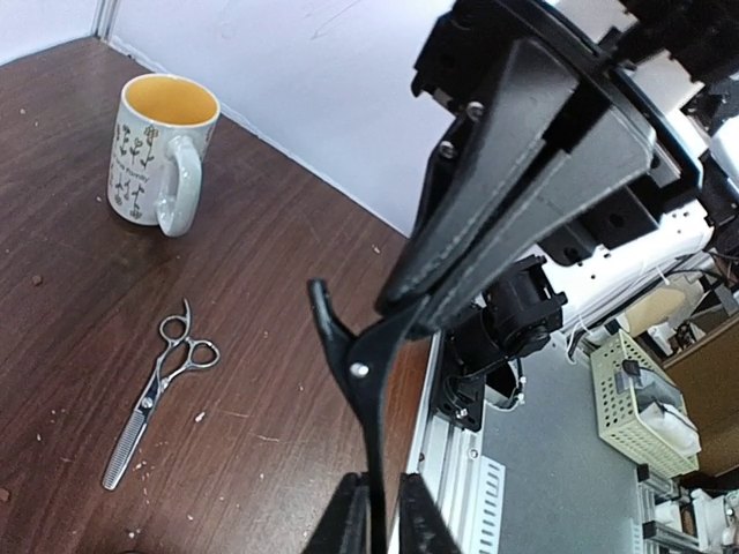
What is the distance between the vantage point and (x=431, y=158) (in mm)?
129

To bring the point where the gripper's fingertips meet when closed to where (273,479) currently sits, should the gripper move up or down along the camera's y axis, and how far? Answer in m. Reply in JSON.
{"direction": "down", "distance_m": 0.092}

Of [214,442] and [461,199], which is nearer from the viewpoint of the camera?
[461,199]

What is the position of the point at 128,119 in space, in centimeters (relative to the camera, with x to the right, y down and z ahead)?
(-19.2, -13.0, 23.7)

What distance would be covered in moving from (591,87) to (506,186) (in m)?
0.042

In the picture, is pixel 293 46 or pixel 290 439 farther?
pixel 293 46

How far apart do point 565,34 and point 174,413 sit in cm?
31.0

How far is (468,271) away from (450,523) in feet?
1.076

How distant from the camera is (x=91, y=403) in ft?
0.708

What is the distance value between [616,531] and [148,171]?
0.732 meters

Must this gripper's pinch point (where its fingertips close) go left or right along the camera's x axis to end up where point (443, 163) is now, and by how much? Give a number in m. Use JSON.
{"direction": "right", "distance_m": 0.020}

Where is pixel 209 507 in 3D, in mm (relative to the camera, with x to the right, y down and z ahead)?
(-119, 153, 225)

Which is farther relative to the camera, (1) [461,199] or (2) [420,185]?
(2) [420,185]

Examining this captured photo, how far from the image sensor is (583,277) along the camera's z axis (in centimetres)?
35.4

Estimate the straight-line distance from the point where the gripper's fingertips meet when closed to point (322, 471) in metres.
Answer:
0.223

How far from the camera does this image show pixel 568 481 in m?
0.440

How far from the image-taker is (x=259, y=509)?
0.244 metres

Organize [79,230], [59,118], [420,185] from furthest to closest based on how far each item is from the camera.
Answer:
1. [420,185]
2. [59,118]
3. [79,230]

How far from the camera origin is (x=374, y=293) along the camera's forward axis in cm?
44.8

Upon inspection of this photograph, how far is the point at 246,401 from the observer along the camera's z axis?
29.1 cm

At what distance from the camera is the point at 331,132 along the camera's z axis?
55.4 cm

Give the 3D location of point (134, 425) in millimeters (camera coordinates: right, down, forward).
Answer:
(-170, 95, 223)

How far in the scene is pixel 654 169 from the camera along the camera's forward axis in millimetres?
102

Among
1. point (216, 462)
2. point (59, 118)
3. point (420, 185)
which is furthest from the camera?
point (420, 185)

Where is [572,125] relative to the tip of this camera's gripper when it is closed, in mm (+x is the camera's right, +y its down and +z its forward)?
(53, -99, 1)

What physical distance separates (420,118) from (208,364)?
0.424 m

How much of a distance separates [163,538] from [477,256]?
0.262m
